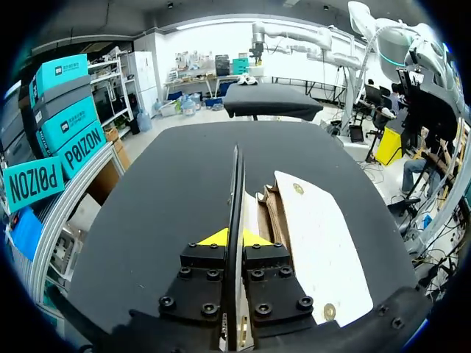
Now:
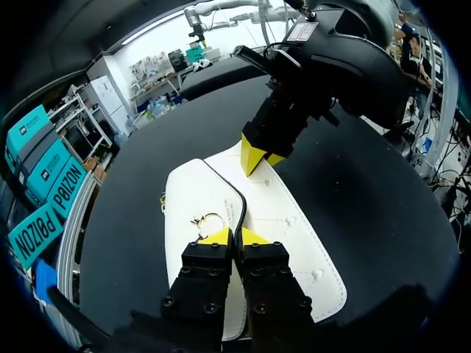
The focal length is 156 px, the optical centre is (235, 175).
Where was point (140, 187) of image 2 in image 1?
[183, 197]
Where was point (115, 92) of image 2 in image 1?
[153, 71]
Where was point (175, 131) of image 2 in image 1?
[224, 150]
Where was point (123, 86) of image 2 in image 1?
[162, 69]
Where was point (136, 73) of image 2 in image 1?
[179, 62]
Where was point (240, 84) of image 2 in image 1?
[288, 124]
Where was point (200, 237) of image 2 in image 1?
hidden
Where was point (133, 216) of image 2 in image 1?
[173, 226]
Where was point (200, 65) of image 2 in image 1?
[245, 81]
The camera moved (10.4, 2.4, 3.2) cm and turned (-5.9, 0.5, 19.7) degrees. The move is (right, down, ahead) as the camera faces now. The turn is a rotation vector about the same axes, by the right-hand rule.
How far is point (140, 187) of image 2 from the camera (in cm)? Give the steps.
Match in image 1: (183, 197)
Lens distortion: too large to triangulate
Estimated depth ≈ 28.6 cm
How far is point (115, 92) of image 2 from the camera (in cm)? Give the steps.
Match in image 1: (153, 71)
Lens distortion: too large to triangulate
Estimated depth ≈ 282.1 cm
